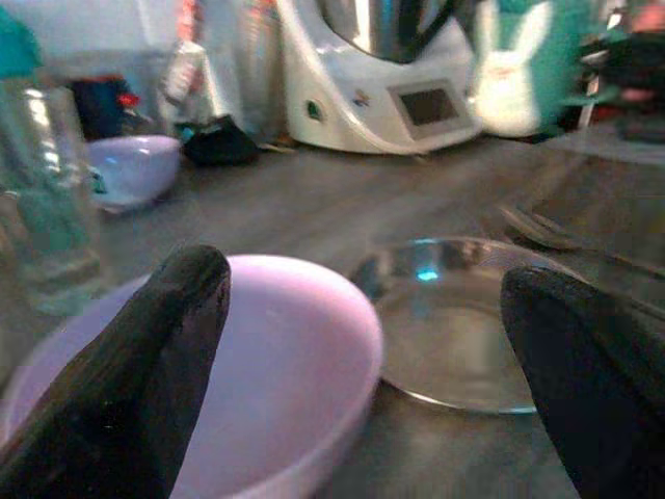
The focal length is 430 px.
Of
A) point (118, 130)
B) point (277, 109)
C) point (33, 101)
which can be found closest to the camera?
point (33, 101)

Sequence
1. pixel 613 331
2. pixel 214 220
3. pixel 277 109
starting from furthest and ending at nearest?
pixel 277 109 > pixel 214 220 > pixel 613 331

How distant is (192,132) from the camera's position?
60.9cm

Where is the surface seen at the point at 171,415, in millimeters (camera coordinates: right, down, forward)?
(-27, 27, 70)

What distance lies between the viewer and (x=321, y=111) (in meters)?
0.604

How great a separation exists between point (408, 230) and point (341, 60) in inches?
11.68

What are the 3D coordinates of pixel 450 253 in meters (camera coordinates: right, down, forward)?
(0.083, 0.002, 0.310)

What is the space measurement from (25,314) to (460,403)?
313 mm

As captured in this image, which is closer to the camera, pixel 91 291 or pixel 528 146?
pixel 91 291

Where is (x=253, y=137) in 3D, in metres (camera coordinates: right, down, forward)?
(-0.137, -0.185, 0.694)

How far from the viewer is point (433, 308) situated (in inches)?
11.12

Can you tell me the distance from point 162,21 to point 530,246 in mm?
612

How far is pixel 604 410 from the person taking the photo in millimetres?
68

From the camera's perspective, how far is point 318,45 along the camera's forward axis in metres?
0.562

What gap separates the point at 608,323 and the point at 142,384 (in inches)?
2.94

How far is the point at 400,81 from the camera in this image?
601mm

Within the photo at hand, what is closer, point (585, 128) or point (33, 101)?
point (33, 101)

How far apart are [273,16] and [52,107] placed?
452 millimetres

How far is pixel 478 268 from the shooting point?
0.304 m

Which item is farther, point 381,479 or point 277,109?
point 277,109

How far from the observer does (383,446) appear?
20.0 centimetres

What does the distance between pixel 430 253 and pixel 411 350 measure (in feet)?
0.286

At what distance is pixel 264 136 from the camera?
0.716 meters
